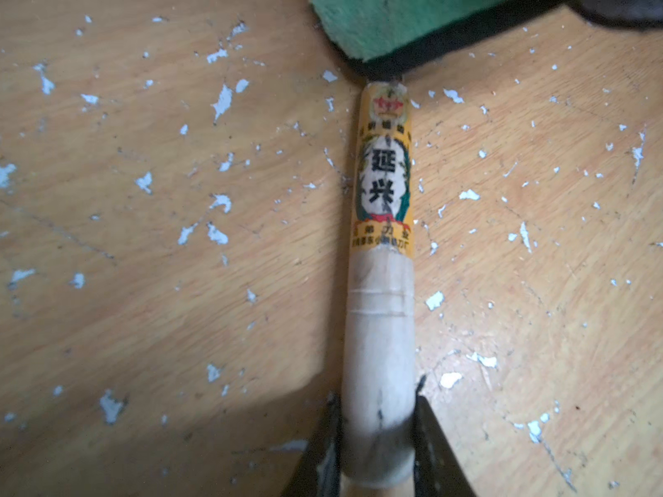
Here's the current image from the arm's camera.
Give the end-effector-frame move to the yellow label, all three parts.
=> right: 0.4cm; up: 6.7cm; forward: 4.1cm
